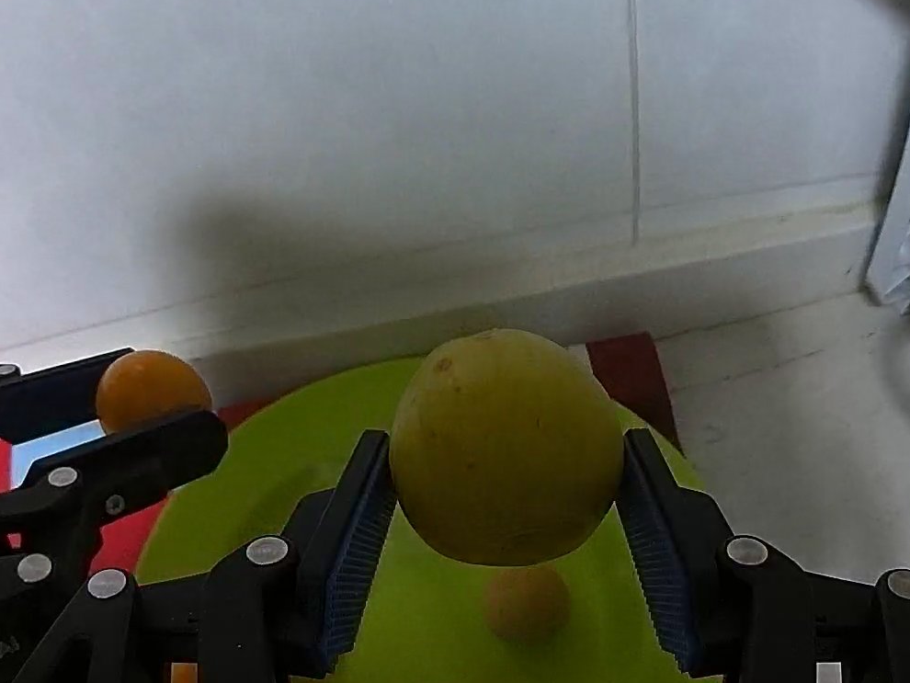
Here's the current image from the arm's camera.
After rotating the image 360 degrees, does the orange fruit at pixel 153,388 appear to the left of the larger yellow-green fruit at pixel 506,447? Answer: Yes
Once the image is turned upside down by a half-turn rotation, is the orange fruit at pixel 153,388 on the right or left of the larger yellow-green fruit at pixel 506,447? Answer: Right
